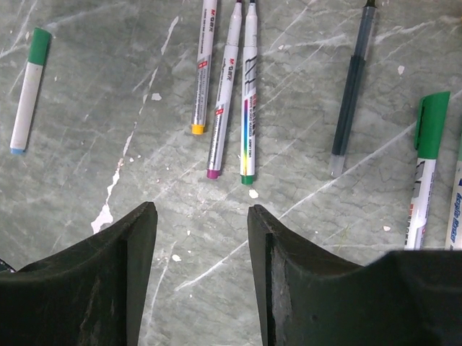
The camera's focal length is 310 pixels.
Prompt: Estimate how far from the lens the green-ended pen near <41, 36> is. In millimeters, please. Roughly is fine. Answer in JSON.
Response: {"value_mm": 276}

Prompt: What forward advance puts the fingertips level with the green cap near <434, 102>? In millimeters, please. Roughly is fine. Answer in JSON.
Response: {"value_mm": 73}

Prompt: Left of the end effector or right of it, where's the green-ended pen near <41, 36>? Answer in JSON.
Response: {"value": "left"}

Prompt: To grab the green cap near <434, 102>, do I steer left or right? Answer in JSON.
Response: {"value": "right"}

